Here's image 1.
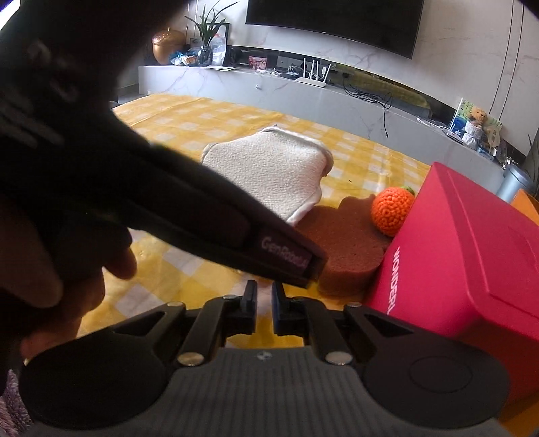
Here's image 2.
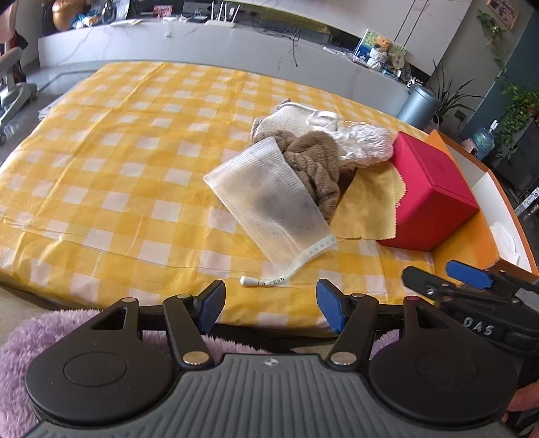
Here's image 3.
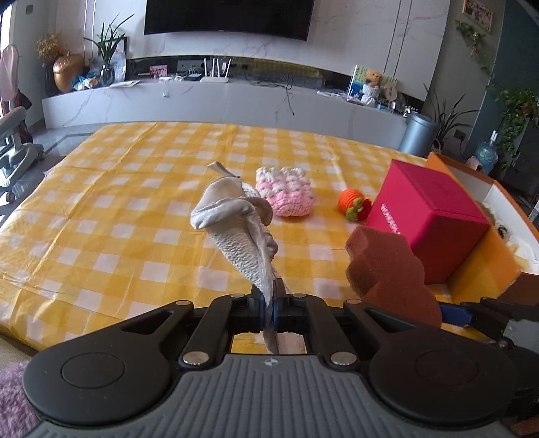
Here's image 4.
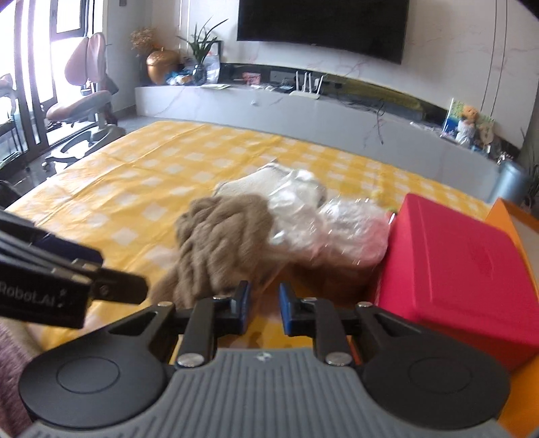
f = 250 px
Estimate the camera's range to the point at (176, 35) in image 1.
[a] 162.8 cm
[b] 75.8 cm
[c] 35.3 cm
a
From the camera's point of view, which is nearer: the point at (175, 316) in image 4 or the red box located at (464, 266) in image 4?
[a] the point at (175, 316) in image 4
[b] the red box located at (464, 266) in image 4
a
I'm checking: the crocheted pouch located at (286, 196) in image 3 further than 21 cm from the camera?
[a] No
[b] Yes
b
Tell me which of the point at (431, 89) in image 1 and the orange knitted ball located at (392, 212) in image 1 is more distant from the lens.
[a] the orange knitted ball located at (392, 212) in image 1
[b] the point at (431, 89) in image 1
b
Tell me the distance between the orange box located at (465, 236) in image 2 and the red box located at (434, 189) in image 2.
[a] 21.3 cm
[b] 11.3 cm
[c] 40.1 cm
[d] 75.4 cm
b
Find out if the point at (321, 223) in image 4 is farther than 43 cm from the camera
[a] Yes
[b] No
b
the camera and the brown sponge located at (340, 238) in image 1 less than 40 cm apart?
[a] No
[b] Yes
b
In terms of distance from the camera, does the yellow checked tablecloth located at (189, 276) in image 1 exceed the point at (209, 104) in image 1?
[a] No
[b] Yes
a
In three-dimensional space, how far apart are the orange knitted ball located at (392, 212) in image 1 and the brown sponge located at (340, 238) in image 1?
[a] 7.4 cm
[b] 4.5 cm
b
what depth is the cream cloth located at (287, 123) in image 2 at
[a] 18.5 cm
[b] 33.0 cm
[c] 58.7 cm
b
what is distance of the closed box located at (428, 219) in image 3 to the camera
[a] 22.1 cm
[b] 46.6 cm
a
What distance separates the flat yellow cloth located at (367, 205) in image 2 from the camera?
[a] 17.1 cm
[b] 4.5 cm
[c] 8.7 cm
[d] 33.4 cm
d
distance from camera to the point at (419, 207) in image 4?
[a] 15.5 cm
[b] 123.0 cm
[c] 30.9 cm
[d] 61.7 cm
a
